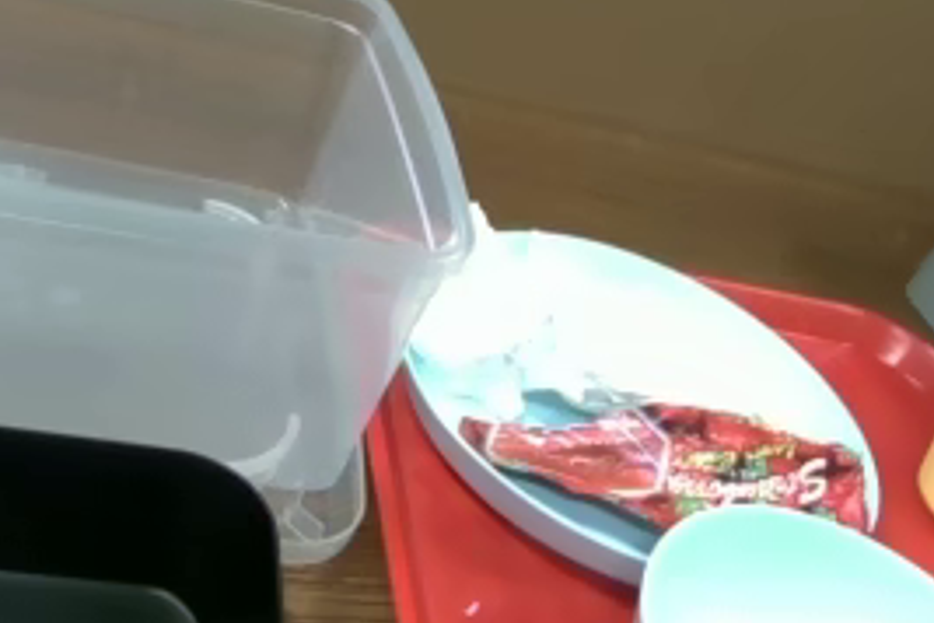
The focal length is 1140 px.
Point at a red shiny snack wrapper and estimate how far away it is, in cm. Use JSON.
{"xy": [669, 460], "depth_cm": 37.3}
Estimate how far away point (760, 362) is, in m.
0.464
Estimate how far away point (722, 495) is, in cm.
36.7
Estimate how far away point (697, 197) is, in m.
0.636
